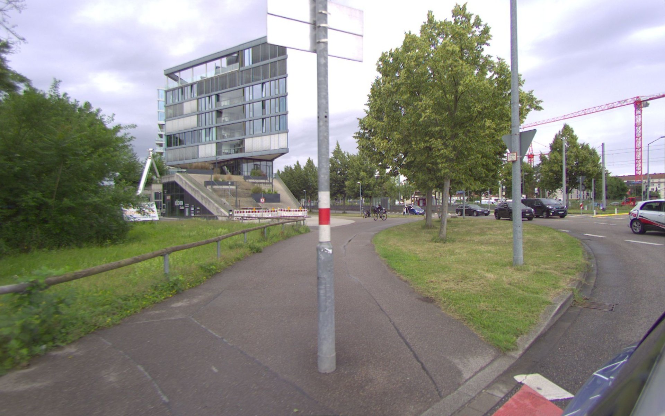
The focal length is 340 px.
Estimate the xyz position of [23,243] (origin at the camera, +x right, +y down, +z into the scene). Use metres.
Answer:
(-11.09, 1.39, 12.50)

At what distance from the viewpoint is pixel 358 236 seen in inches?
646

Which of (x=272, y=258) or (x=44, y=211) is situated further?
(x=44, y=211)

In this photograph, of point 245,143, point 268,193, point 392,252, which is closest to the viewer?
point 392,252

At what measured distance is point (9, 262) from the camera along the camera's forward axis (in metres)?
10.1

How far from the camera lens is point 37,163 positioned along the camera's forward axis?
52.2ft

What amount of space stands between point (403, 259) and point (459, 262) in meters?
1.45

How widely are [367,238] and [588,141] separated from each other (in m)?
64.6

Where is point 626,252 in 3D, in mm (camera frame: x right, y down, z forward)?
(8466, 1315, 9770)

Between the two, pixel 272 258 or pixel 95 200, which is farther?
pixel 95 200

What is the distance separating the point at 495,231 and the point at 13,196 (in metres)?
20.7

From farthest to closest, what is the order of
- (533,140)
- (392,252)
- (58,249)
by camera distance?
(58,249) > (392,252) > (533,140)

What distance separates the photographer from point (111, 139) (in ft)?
54.7

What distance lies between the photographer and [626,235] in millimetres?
14070

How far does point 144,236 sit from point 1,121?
23.1 feet

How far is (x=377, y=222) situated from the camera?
30.4m

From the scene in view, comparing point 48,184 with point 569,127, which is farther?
point 569,127

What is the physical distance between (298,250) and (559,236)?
965 centimetres

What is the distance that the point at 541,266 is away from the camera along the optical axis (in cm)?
731

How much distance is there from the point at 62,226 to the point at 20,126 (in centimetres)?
573

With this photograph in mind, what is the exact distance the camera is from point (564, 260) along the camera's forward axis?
8.13 m

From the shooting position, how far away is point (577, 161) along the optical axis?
2344 inches

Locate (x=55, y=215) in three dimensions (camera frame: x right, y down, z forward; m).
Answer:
(-10.35, 0.41, 13.08)
